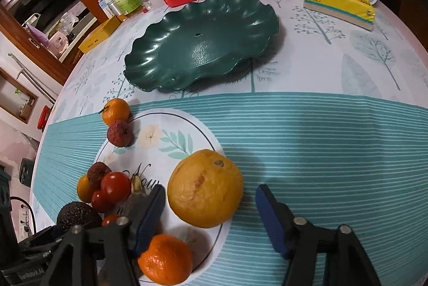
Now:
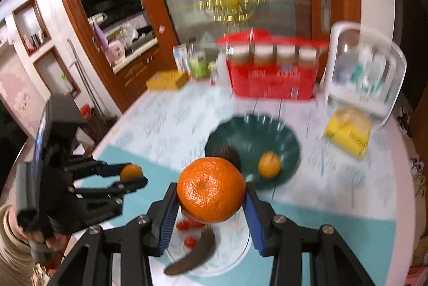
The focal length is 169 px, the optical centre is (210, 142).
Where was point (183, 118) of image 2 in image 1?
[110, 54]
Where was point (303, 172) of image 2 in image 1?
[296, 42]
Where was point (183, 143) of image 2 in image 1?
[107, 77]
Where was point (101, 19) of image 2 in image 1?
[35, 19]
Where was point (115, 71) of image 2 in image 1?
[61, 61]
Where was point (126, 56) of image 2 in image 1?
[70, 42]
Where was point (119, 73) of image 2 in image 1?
[65, 61]
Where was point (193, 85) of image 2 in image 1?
[125, 24]
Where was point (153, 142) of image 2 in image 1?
[79, 96]
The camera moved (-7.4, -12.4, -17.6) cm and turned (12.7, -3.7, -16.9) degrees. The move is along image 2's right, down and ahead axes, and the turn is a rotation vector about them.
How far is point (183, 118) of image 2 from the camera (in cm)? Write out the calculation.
In image 1: (110, 54)
Lens distortion: too large to triangulate
Depth by eye: about 57.4 cm
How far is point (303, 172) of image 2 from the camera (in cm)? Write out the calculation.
In image 1: (296, 42)
Lens distortion: too large to triangulate
Depth by eye: about 36.0 cm
